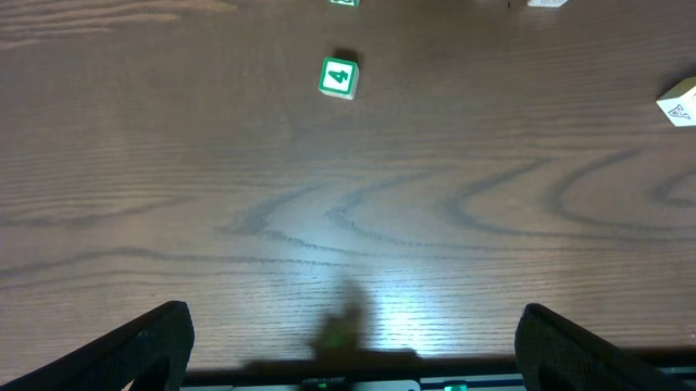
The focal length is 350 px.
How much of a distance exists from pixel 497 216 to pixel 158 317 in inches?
12.82

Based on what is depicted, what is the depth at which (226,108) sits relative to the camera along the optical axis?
36.0cm

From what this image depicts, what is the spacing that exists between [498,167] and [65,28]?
46.6 centimetres

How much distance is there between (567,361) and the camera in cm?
7.3

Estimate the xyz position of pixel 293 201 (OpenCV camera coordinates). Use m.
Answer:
(-0.060, 0.006, 0.366)

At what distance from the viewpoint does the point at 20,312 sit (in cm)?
42.0

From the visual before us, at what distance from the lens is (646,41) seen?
1.023 ft

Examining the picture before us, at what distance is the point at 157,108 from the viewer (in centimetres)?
36.8

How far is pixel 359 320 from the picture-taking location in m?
0.376

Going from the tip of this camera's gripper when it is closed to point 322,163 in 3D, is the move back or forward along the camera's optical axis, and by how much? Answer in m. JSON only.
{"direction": "forward", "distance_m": 0.262}

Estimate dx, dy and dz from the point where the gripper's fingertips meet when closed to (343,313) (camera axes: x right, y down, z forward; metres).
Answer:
(-0.007, 0.091, 0.282)

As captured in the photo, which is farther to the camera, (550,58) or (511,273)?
(511,273)

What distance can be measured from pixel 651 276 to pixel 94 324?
23.73 inches

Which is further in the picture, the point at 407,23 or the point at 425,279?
the point at 425,279

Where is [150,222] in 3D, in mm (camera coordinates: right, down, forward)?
(-220, 29, 386)

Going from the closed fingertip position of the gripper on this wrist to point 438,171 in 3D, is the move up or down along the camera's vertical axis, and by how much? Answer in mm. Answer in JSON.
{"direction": "up", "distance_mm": 58}

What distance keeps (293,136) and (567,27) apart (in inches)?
10.75

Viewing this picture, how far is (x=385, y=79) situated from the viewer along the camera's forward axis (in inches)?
13.38

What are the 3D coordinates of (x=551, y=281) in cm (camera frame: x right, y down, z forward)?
(20.0, 8.6, 35.0)

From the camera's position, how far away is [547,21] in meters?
0.318

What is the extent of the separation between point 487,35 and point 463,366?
33.2cm

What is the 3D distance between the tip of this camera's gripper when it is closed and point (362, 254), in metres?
0.272

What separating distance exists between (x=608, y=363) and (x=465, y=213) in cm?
29.4

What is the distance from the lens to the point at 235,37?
0.349m

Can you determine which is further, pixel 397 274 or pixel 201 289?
pixel 201 289
